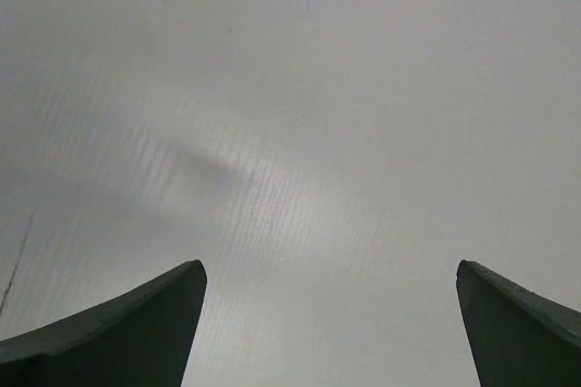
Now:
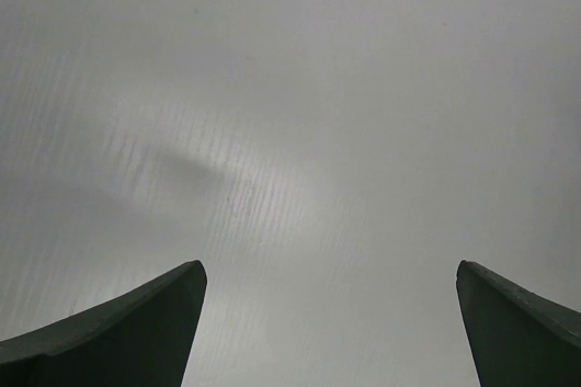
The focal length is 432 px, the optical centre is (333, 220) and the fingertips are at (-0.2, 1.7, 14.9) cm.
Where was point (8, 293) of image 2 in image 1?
[36, 296]
